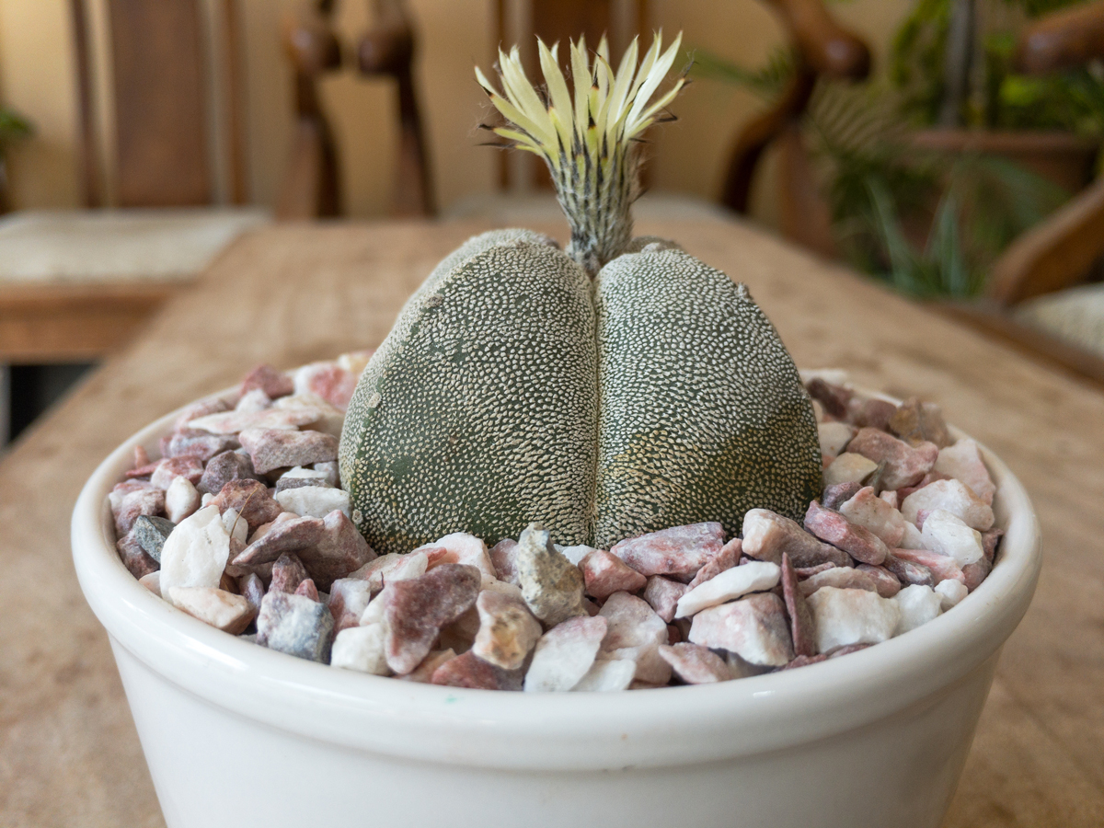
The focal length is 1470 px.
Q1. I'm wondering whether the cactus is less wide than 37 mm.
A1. No.

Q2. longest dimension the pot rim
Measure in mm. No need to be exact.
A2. 128

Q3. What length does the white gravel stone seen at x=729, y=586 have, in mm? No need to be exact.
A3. 18

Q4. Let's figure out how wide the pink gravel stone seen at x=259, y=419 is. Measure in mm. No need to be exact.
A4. 12

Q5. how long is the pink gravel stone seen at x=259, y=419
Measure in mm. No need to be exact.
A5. 28

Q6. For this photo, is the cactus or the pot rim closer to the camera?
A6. pot rim

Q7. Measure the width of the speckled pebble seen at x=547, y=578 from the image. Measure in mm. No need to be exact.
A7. 10

